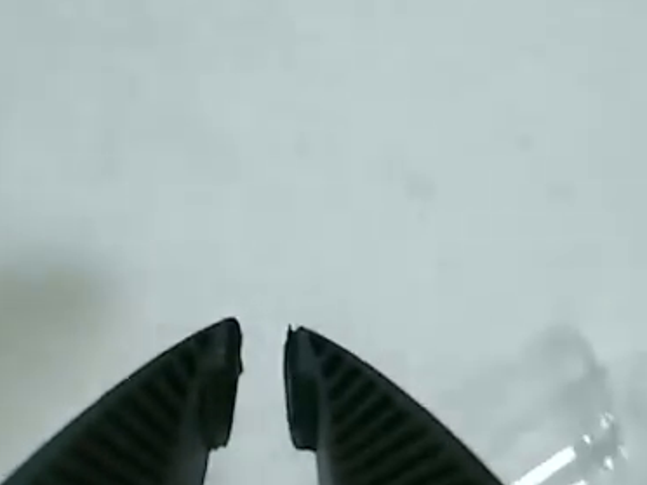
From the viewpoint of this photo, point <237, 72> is 18.9 cm away.
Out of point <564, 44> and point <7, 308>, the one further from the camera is point <564, 44>.
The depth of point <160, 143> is 18.2 cm.
